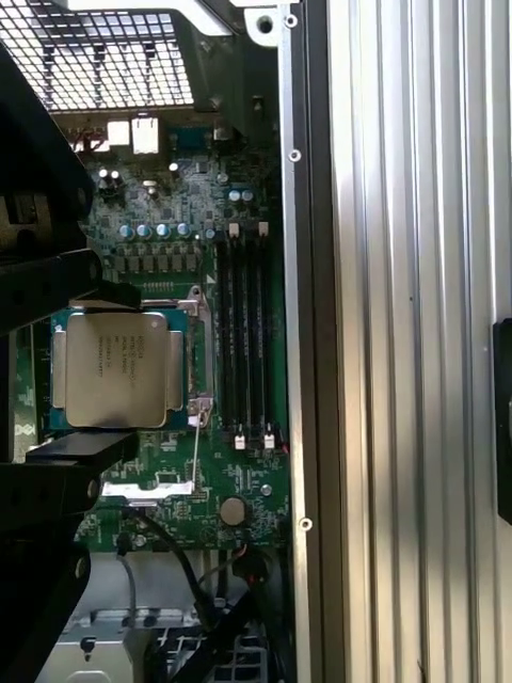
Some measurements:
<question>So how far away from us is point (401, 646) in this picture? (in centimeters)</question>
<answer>33.2 cm.</answer>
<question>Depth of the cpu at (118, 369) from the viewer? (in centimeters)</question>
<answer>13.9 cm.</answer>
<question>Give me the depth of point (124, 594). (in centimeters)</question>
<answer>32.6 cm.</answer>
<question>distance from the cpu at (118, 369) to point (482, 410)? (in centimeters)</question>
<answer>30.1 cm.</answer>
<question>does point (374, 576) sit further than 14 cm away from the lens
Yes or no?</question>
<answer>Yes.</answer>
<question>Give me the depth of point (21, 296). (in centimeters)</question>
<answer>7.4 cm.</answer>
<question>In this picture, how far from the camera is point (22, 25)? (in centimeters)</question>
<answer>32.2 cm.</answer>
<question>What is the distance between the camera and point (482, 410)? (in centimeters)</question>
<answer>33.1 cm.</answer>
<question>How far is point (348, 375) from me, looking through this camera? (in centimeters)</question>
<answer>33.2 cm.</answer>
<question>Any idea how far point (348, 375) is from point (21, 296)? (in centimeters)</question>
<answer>28.5 cm.</answer>
